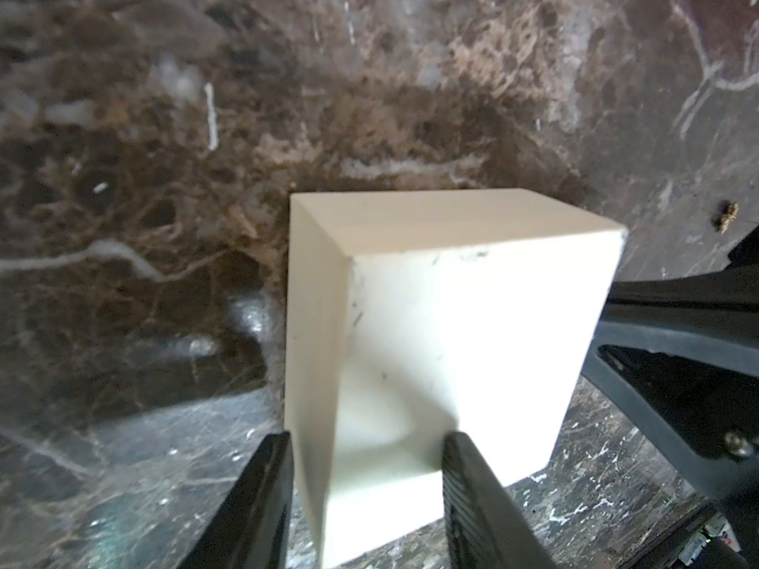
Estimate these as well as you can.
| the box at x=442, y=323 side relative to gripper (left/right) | right |
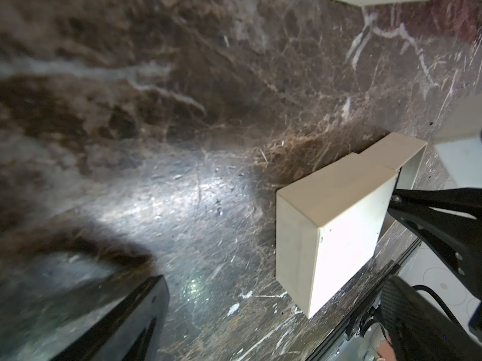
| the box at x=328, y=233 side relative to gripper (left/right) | right |
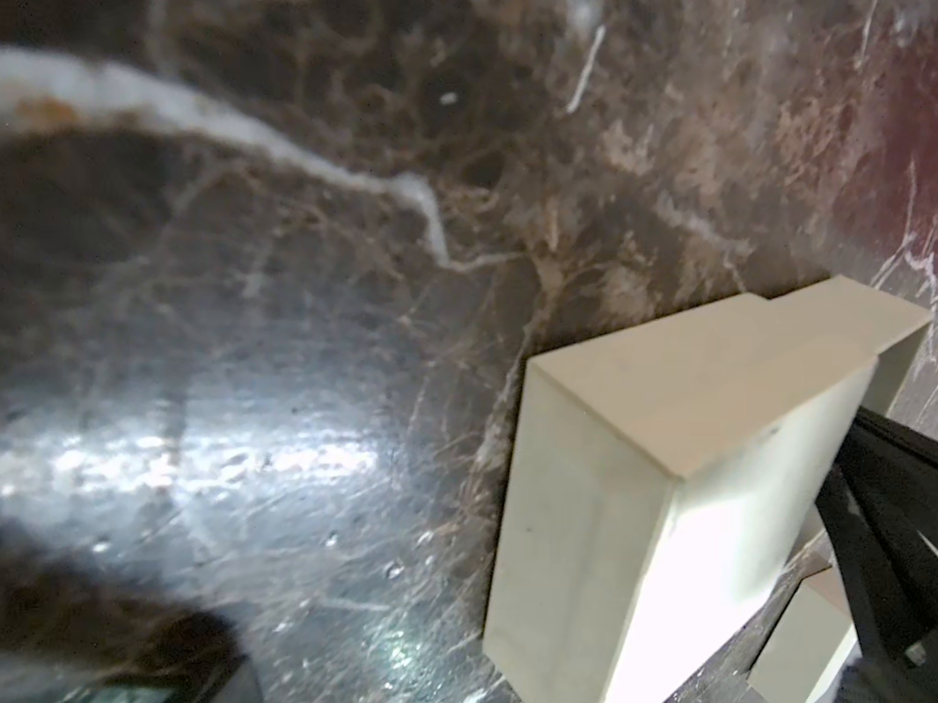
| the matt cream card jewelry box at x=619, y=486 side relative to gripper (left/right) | right |
